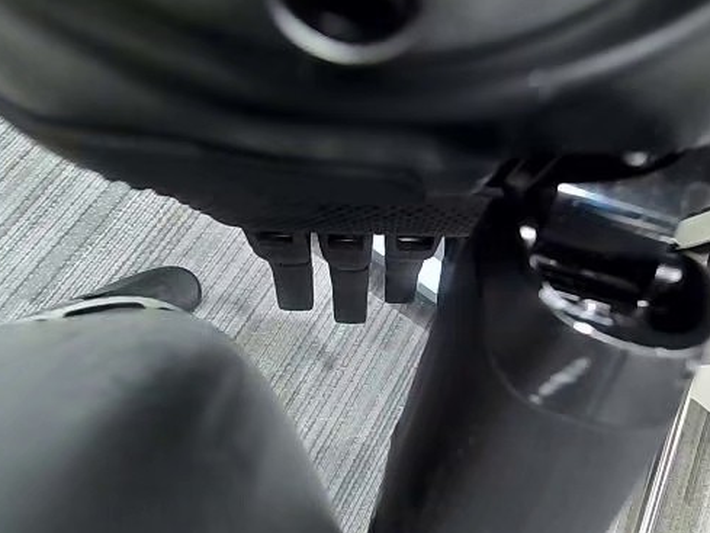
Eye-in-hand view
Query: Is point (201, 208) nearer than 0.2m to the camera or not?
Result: Yes
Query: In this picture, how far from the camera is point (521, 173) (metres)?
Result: ~0.063m
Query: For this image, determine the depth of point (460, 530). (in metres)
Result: ~0.076m
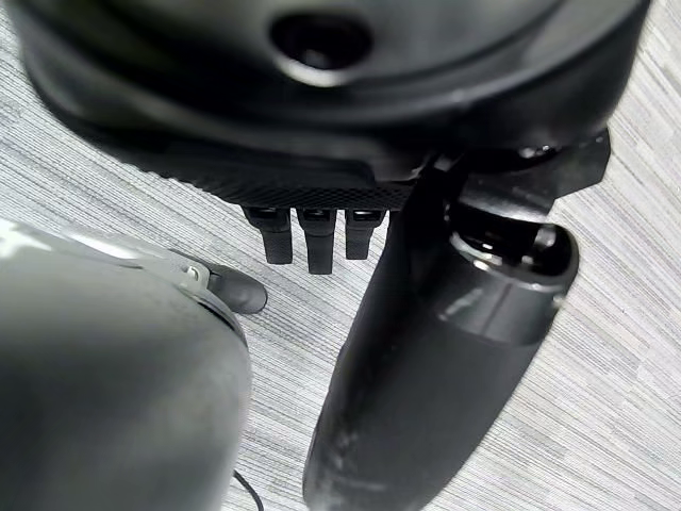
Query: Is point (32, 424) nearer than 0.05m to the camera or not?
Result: No
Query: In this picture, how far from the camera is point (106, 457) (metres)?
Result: ~0.107m
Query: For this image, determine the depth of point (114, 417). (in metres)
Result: ~0.112m
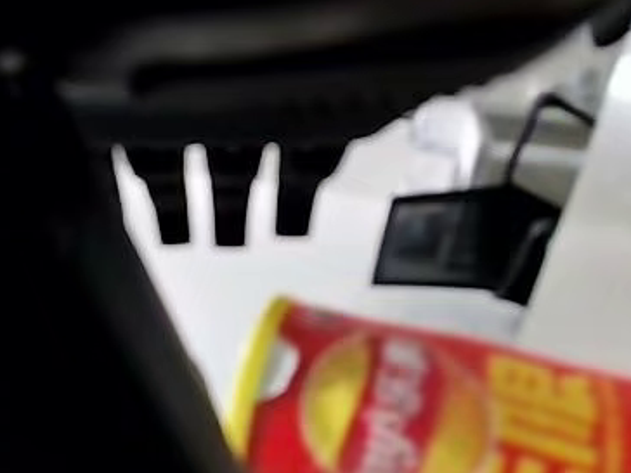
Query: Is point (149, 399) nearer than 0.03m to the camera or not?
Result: No
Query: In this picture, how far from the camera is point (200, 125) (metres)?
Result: ~0.086m
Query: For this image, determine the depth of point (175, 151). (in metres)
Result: ~0.120m
